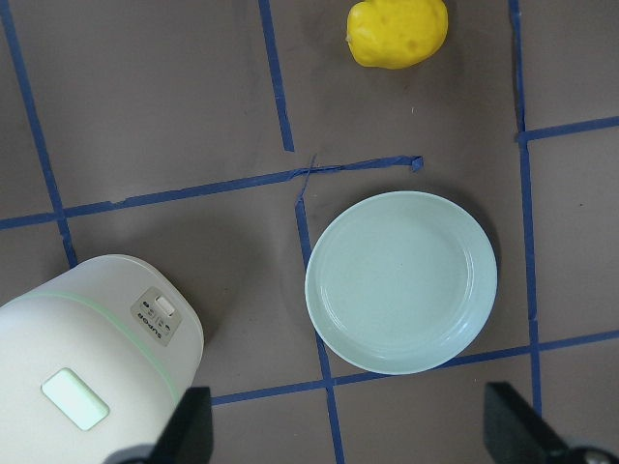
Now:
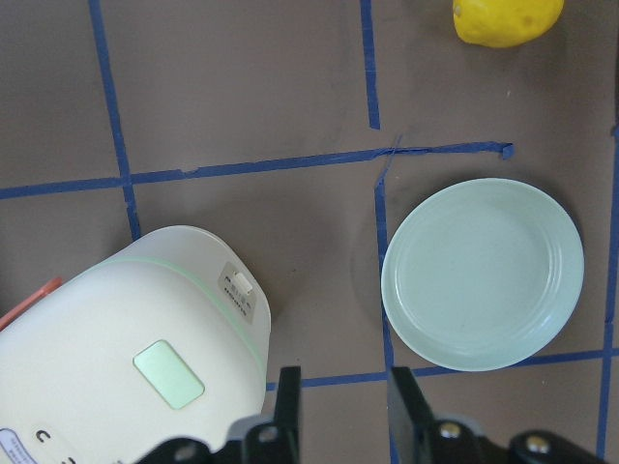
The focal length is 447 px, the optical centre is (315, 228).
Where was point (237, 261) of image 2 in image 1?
[164, 284]
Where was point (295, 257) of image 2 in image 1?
[226, 276]
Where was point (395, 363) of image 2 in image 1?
[331, 371]
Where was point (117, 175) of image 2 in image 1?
[51, 210]
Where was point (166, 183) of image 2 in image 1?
[97, 214]
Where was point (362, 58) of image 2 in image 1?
[270, 86]
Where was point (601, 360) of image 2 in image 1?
[529, 355]
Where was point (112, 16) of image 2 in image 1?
[32, 63]
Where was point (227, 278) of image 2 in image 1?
[145, 304]
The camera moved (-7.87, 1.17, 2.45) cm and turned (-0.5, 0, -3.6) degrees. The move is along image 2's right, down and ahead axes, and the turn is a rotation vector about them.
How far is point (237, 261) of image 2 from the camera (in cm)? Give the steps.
Match in image 1: (164, 284)
Lens distortion: small
Without the rotation = (164, 284) rotated by (0.5, 0, 3.6) degrees = (161, 270)
Shift in x = 161 - 237 = -76 px
Pixels from centre = 161 - 315 = -154 px
Depth = (focal length · move right - pixels from centre · move ahead) / shift = (447 · (-7.87) - (-154) · 2.45) / (-76) = (-3517.89 - (-377.3)) / (-76) = -3140.59 / (-76) = 41.3 cm
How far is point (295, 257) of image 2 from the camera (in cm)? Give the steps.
Match in image 1: (226, 276)
Lens distortion: small
Without the rotation = (226, 276) rotated by (0.5, 0, 3.6) degrees = (223, 266)
Shift in x = 223 - 295 = -72 px
Pixels from centre = 223 - 315 = -92 px
Depth = (focal length · move right - pixels from centre · move ahead) / shift = (447 · (-7.87) - (-92) · 2.45) / (-72) = (-3517.89 - (-225.4)) / (-72) = -3292.49 / (-72) = 45.7 cm
